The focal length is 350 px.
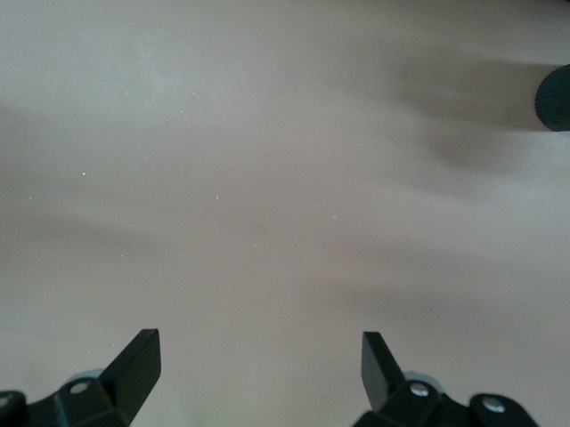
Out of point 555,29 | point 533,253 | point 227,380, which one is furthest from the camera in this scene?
point 227,380

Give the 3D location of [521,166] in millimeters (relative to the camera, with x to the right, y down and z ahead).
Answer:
(366, -75, 534)

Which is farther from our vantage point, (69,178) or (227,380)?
(227,380)

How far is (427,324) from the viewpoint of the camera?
58.9 cm

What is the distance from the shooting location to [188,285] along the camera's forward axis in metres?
0.588

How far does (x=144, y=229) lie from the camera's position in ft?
1.871

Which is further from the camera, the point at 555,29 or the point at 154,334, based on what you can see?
the point at 555,29

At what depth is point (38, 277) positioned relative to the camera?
23.31 inches

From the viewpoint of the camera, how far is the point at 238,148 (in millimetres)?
540

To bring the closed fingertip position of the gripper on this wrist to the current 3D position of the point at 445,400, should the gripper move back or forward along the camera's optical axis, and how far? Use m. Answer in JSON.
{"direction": "back", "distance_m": 0.060}

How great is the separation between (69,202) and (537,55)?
76.1 cm

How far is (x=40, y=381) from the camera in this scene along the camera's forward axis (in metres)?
0.632

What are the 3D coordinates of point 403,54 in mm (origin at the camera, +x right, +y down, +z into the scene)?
(173, -238, 507)

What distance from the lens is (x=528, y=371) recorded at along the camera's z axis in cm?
60.1

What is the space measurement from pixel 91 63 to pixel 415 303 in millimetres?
646

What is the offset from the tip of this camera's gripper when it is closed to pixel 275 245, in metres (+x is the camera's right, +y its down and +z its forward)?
(-0.008, -0.008, 0.406)

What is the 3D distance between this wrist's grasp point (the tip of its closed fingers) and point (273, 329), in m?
0.458

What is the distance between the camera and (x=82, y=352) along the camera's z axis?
619 mm

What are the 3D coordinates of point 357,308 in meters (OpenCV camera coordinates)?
(0.120, 0.160, 0.587)

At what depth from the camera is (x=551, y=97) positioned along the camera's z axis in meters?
0.477

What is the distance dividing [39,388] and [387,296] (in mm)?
659

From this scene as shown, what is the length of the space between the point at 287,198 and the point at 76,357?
483mm

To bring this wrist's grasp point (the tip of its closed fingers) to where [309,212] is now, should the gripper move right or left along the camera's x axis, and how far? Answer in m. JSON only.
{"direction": "right", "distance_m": 0.047}

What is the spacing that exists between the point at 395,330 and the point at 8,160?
703 mm

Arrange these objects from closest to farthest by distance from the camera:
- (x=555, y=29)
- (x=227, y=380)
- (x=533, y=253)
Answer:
(x=555, y=29)
(x=533, y=253)
(x=227, y=380)

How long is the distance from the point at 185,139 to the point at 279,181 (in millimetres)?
161

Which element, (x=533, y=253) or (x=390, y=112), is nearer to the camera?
(x=390, y=112)
